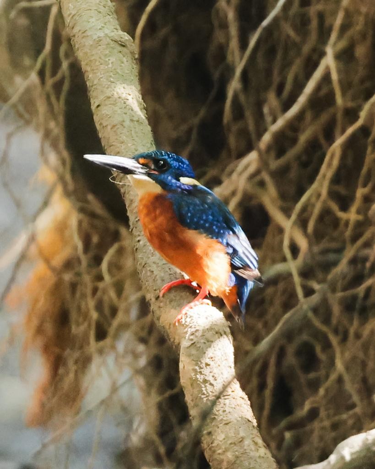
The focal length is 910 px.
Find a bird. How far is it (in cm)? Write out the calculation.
Position in the image: (190, 229)
Edges: (135, 155), (244, 319)
Size in pixels = √((244 − 135)² + (319 − 155)²) = 197 px
True size ≈ 10.0 cm
Distance from the camera = focal length × true size ÷ size in pixels = 910 × 10.0 ÷ 197 = 46.2 cm
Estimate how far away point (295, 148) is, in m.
0.655
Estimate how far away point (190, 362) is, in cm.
38.1
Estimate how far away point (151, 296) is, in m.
0.442
